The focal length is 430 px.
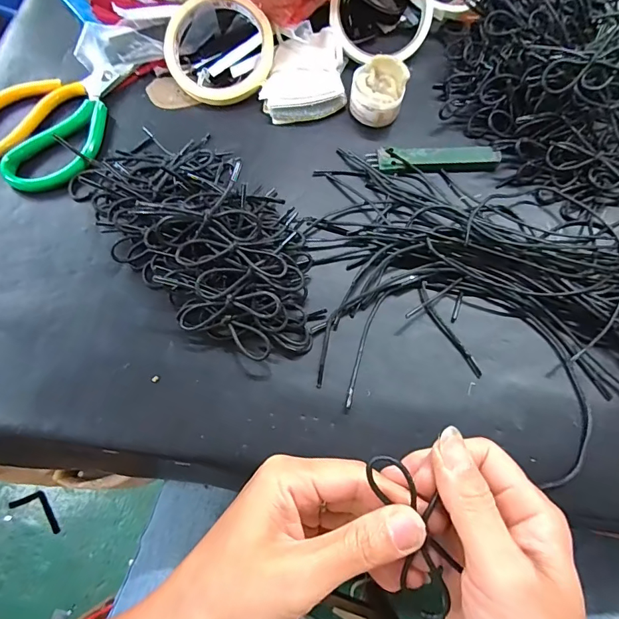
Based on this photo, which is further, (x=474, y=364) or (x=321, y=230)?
(x=321, y=230)

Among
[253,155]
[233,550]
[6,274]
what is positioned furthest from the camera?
[253,155]

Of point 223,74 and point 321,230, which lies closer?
point 321,230

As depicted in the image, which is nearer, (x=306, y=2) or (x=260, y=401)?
(x=260, y=401)

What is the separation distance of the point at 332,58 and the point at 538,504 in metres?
0.37

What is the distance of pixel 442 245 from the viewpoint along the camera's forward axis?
0.32 metres

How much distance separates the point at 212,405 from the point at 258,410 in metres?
0.03

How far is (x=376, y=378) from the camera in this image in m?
0.30

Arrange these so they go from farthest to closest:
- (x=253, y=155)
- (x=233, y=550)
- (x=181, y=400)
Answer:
(x=253, y=155), (x=181, y=400), (x=233, y=550)

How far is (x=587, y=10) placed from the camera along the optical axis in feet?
1.18

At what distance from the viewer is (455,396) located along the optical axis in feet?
0.96

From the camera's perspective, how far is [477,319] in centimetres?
31.4

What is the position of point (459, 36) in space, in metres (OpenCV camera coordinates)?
(0.139, -0.254, 0.397)

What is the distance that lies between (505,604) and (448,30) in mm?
457

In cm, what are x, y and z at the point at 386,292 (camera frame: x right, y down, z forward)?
(5.7, -1.3, 31.9)

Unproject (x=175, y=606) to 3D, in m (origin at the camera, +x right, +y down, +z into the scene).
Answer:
(-0.054, 0.119, 0.172)

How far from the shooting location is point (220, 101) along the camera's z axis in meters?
0.38

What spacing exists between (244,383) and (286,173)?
0.600 feet

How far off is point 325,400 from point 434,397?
0.247 ft

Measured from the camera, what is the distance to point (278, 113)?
1.210 feet

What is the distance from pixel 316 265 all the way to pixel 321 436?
0.13 metres

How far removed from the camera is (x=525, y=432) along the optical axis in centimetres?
28.5

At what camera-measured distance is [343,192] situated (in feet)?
1.17
